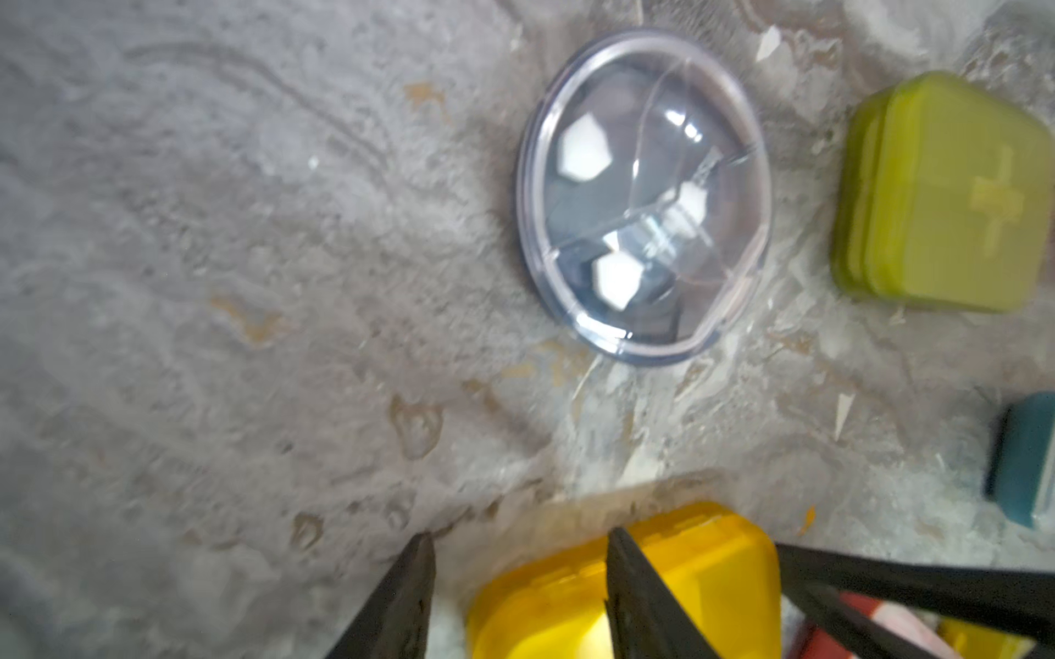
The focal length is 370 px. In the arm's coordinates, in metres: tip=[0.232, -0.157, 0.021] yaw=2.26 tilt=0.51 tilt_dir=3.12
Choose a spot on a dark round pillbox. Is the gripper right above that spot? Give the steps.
Dark round pillbox: at (639, 194)
Spot straight below the gripper: (505, 524)
Gap right in the picture ~ 0.032 m
Gap up in the picture ~ 0.085 m
Picture right, in the arm's axes = (cos(yaw), sin(yaw)) = (cos(2.26), sin(2.26)) = (-0.636, 0.772)
Picture up, in the arm's axes = (-sin(yaw), cos(yaw)) = (-0.772, -0.636)
Move = gap right * picture right + gap up * picture up = 0.032 * (-0.636, 0.772) + 0.085 * (-0.772, -0.636) = (-0.086, -0.029) m
New position = tip + move = (0.232, -0.157) + (-0.086, -0.029) = (0.146, -0.186) m
Length of the move = sqrt((-0.086)**2 + (-0.029)**2) = 0.091 m
Lined up (within 0.02 m)? 0.091 >= 0.02, so no
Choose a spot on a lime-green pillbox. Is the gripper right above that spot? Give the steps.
Lime-green pillbox: at (941, 194)
Spot straight below the gripper: (505, 524)
Gap right in the picture ~ 0.144 m
Gap up in the picture ~ 0.091 m
Picture right, in the arm's axes = (cos(yaw), sin(yaw)) = (cos(2.26), sin(2.26)) = (-0.636, 0.772)
Picture up, in the arm's axes = (-sin(yaw), cos(yaw)) = (-0.772, -0.636)
Move = gap right * picture right + gap up * picture up = 0.144 * (-0.636, 0.772) + 0.091 * (-0.772, -0.636) = (-0.162, 0.053) m
New position = tip + move = (0.232, -0.157) + (-0.162, 0.053) = (0.070, -0.104) m
Length of the move = sqrt((-0.162)**2 + 0.053**2) = 0.170 m
Lined up (within 0.02 m)? 0.170 >= 0.02, so no
